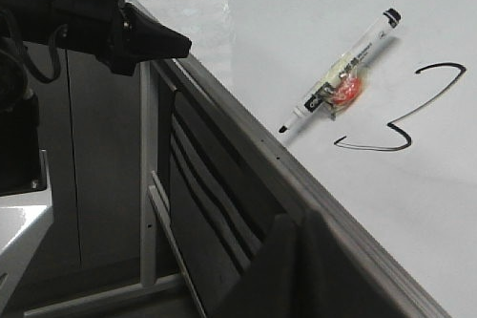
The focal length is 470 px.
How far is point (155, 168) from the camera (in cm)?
109.3
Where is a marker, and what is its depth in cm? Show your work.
Pixel: (377, 32)
Endpoints: (281, 132), (397, 12)
Apparent size = sqrt((397 - 281)**2 + (132 - 12)**2) = 167 px
Real size ~ 13.6 cm
Distance from the camera = focal length * real size / apparent size = 470 * 13.6 / 167 = 38.3 cm
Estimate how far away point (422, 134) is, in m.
0.328
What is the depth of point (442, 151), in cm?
31.2
